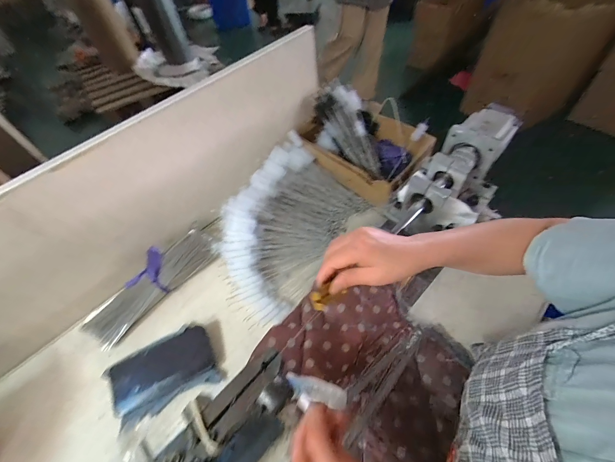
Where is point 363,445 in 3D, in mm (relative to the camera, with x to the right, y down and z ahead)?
(77, 297, 376)

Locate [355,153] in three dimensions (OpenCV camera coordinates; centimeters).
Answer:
(11.4, -18.5, 64.5)

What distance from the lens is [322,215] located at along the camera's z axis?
602 mm

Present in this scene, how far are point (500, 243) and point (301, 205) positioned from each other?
0.371 m

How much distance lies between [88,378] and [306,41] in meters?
0.756

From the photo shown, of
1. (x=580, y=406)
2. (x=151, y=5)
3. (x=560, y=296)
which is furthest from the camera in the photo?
(x=151, y=5)

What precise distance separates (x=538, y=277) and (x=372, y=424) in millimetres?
292

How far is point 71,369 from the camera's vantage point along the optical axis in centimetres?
48.5

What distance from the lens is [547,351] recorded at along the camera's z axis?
0.236 m

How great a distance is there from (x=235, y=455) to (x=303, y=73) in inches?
27.27

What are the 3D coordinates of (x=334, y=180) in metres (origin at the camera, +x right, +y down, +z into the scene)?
(0.063, -0.119, 0.635)

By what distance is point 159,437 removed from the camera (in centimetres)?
40.2

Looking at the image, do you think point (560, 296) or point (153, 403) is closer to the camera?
point (560, 296)

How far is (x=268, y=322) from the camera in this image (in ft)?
1.569

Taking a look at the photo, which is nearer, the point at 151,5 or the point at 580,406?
the point at 580,406

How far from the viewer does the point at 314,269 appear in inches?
21.88

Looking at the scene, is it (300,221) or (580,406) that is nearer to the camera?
(580,406)

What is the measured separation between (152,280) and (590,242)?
24.57 inches

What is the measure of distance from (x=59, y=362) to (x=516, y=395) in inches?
27.17

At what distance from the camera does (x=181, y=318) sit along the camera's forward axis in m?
0.511

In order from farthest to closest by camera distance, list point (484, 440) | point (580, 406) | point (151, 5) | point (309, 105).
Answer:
point (151, 5) > point (309, 105) > point (484, 440) > point (580, 406)

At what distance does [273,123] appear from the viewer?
2.022 feet

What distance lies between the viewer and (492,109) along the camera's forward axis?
19.45 inches
